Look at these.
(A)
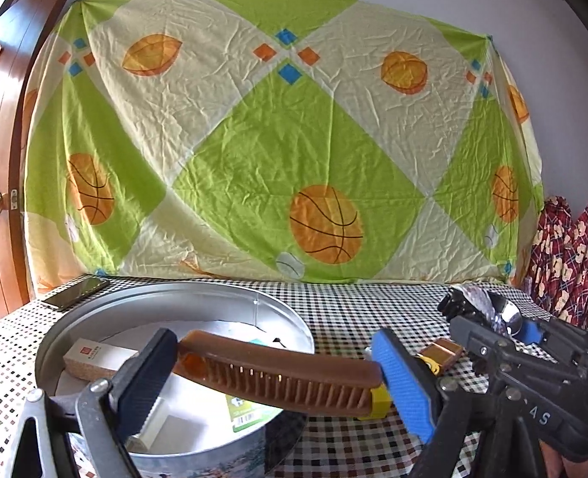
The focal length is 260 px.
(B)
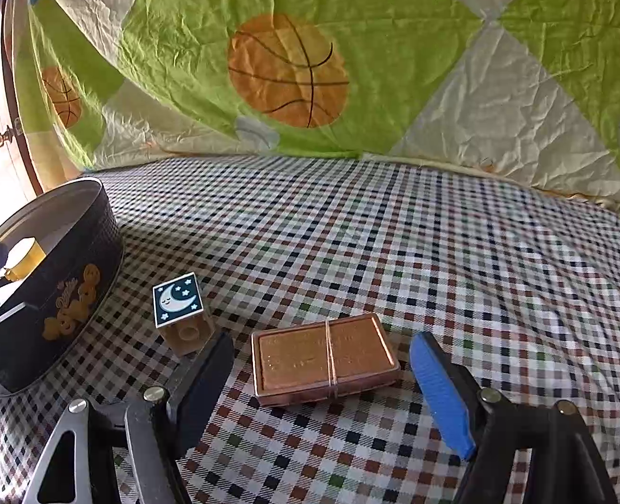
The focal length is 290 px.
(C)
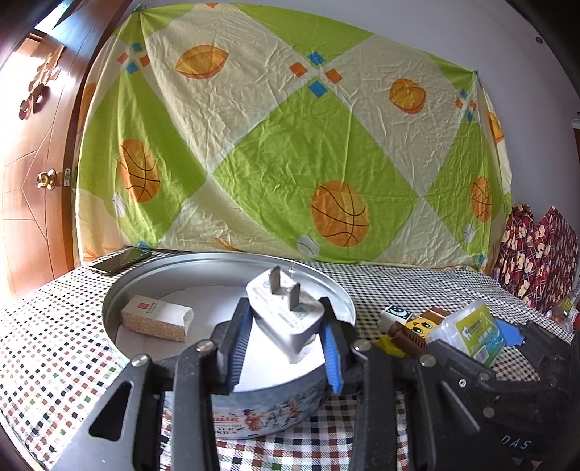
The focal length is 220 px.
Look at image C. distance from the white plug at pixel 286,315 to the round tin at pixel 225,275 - 28 centimeters
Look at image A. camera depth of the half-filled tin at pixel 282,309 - 29 centimeters
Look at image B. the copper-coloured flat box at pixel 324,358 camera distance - 14 centimeters
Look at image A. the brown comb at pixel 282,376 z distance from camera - 10 centimeters
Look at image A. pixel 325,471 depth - 13 centimeters
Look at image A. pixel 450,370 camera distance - 25 centimeters
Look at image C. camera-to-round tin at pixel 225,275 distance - 35 centimeters
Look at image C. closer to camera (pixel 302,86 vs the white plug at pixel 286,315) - the white plug at pixel 286,315
